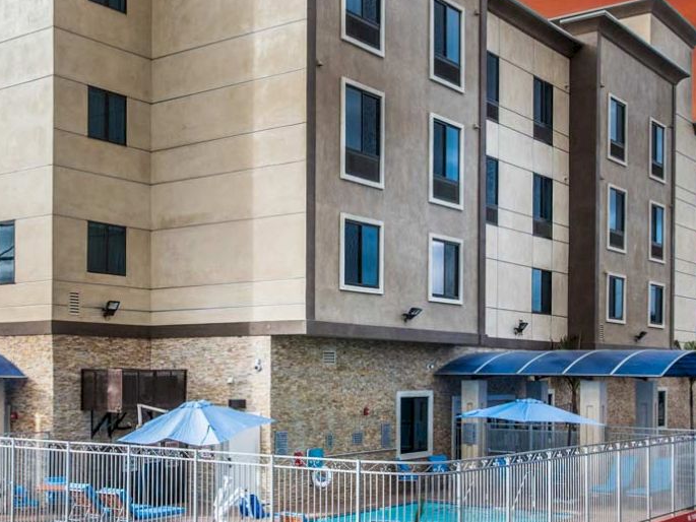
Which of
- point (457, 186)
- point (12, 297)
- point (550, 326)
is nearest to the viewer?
point (12, 297)

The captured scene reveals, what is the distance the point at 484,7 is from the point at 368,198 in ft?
29.4

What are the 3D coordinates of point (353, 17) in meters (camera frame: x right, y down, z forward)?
(0.13, -6.16, 27.76)

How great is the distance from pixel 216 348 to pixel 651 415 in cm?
1536

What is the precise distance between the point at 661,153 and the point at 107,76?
91.7 ft

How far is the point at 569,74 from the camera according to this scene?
140 feet

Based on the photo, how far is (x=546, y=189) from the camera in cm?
4068

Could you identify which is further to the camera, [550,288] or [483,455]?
[550,288]

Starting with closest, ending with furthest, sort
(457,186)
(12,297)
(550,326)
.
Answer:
(12,297)
(457,186)
(550,326)

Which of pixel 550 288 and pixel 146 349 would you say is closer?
pixel 146 349

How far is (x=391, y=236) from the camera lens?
29341 mm

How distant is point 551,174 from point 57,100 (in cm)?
2072

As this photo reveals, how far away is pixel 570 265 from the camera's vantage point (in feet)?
138

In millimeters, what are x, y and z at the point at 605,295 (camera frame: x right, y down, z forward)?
(9555, 1241, 42354)

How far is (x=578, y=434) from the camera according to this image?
1368 inches

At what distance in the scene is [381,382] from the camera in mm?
29920

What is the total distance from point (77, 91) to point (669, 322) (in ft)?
99.3

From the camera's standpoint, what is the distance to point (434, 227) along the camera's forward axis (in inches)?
1232

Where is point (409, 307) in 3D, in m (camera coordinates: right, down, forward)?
(1.66, 1.24, 30.13)

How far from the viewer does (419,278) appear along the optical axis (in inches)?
1203

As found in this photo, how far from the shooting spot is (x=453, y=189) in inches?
1275

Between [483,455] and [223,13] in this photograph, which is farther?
[483,455]

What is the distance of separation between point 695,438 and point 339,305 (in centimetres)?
957
